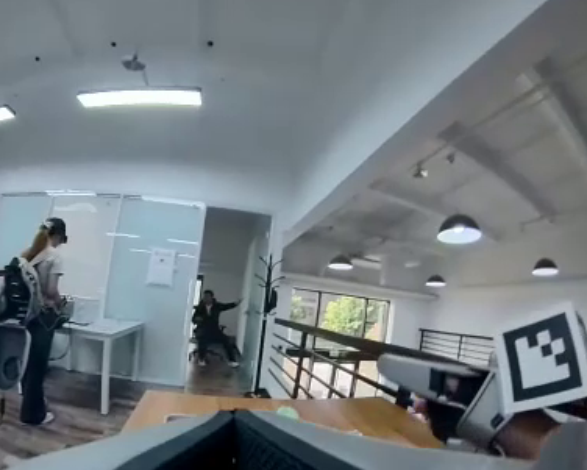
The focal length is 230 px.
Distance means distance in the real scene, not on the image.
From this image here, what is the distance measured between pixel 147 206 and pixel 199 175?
0.825 meters

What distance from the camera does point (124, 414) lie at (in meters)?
1.326

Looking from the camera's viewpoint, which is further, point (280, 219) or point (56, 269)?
point (280, 219)

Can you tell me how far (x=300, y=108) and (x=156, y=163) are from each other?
81.11 inches

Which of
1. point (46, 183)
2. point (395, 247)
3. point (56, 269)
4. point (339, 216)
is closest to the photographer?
point (56, 269)

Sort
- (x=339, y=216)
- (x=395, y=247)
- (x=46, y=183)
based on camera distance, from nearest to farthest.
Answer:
(x=46, y=183) → (x=339, y=216) → (x=395, y=247)

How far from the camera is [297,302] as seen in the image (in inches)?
268.99

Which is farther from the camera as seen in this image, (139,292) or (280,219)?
(280,219)

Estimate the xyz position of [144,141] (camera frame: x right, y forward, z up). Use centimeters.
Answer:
(-204.7, 300.0, 147.2)

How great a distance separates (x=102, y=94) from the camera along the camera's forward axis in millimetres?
1704

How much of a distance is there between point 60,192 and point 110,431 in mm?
3265

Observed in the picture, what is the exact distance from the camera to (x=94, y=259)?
2362 millimetres

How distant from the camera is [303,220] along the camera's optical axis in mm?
2905

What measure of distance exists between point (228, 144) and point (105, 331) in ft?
9.621

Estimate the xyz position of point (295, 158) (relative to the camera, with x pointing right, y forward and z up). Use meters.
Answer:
(0.055, 3.682, 1.159)

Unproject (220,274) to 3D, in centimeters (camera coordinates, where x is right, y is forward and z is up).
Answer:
(-188.3, 591.5, -98.7)

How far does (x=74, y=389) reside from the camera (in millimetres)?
1424

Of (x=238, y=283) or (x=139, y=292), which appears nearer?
(x=139, y=292)

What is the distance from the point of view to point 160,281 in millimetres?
2587

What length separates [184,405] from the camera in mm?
586

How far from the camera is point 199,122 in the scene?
10.667 ft

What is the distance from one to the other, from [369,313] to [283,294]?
303.4cm

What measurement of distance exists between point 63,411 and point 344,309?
7.170m
